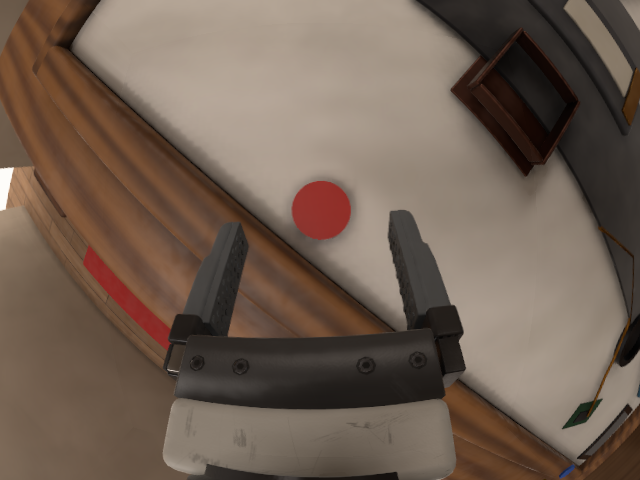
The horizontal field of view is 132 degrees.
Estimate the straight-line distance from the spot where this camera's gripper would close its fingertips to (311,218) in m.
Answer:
0.076

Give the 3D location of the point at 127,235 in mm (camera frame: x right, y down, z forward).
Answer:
(-196, -5, 234)

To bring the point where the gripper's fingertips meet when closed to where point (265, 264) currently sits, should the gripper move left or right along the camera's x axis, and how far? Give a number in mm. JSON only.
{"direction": "left", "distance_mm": 37}

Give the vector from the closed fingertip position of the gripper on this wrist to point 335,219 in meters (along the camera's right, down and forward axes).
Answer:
(0.014, -0.010, 0.074)

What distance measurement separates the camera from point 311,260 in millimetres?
219

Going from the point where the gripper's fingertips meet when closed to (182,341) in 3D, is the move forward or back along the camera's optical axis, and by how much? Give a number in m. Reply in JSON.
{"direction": "back", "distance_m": 0.052}

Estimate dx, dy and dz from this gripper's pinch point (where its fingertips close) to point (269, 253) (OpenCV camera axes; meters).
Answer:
(-0.034, 0.015, 0.064)

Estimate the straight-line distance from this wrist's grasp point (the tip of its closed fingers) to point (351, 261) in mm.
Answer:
94

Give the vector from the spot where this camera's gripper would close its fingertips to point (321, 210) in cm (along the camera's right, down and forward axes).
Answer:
(0.3, -1.6, 7.3)

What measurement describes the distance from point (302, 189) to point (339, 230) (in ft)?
0.134

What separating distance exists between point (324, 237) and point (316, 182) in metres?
0.041

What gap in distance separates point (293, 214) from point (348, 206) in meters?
0.041

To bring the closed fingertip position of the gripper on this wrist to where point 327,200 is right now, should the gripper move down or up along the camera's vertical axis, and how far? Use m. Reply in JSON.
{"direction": "up", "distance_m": 0.024}

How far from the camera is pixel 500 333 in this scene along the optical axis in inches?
8.89

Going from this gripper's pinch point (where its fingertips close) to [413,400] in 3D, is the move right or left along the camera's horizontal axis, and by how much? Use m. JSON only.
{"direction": "right", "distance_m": 0.024}

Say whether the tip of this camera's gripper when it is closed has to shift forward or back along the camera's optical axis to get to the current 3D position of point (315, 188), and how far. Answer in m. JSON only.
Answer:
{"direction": "forward", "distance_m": 0.070}

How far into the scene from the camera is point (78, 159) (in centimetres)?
21.9

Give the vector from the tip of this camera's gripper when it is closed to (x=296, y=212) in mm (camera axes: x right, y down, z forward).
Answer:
(-15, -15, 74)

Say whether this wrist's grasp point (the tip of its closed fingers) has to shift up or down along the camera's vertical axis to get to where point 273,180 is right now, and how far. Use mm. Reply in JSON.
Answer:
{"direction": "up", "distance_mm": 40}

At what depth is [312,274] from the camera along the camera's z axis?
204mm
